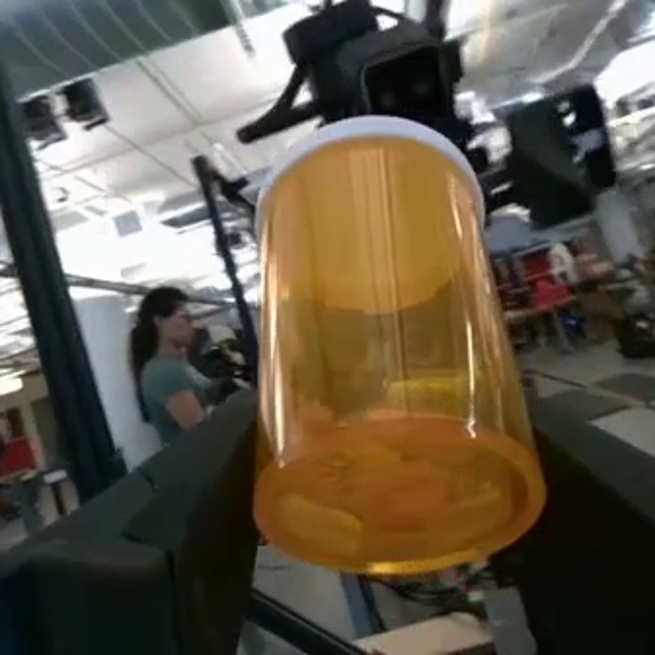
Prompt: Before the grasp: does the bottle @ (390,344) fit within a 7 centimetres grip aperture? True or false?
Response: true

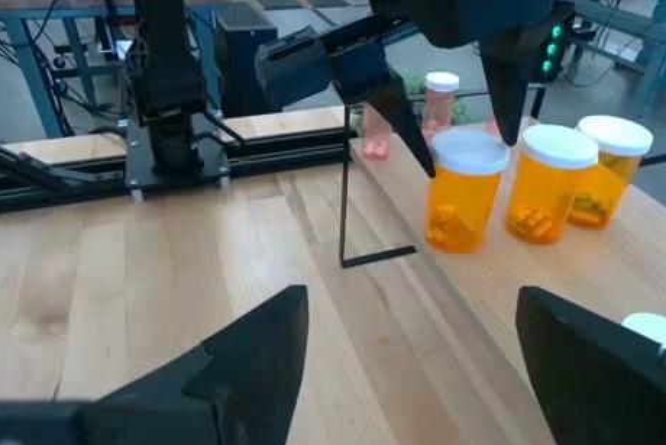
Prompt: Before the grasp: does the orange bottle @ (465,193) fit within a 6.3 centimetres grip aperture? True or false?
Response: true

